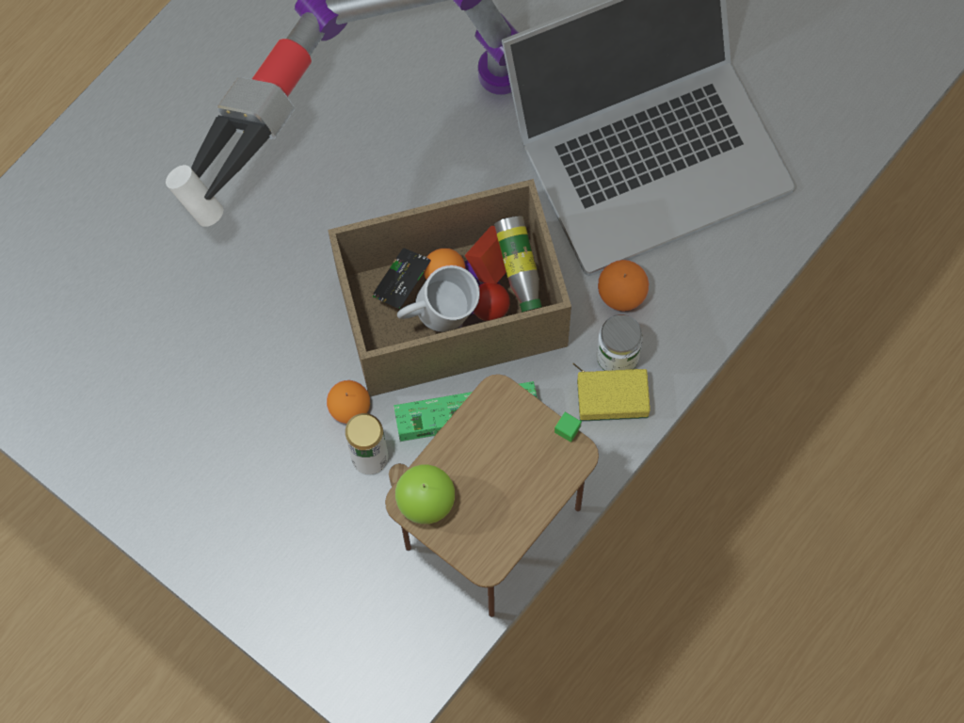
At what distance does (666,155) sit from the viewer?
3096 millimetres

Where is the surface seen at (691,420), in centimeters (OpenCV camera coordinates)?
(38.1, 10.7, 374.1)

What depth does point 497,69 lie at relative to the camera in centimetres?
309.5

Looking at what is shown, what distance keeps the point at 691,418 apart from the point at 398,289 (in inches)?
38.53

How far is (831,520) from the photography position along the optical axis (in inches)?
144.81

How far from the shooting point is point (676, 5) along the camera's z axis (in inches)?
118.75

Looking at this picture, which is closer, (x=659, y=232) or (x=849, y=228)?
(x=659, y=232)

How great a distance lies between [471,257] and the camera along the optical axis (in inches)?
115.54

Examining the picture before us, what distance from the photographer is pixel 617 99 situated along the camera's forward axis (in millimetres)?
3110

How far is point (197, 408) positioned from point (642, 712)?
1054mm

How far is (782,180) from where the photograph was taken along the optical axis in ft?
10.11

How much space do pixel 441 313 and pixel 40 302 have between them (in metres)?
0.61

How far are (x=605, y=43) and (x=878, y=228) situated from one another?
103.4 cm

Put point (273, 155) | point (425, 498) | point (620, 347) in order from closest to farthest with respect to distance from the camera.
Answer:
1. point (425, 498)
2. point (620, 347)
3. point (273, 155)

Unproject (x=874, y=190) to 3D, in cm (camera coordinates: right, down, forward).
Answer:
(74.0, -32.3, 388.3)

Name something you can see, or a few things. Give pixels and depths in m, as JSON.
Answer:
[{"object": "cylinder", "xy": [194, 196], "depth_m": 2.746}, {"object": "laptop", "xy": [639, 125], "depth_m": 3.114}]

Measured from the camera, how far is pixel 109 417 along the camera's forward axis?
9.798ft

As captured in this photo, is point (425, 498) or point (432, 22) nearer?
point (425, 498)
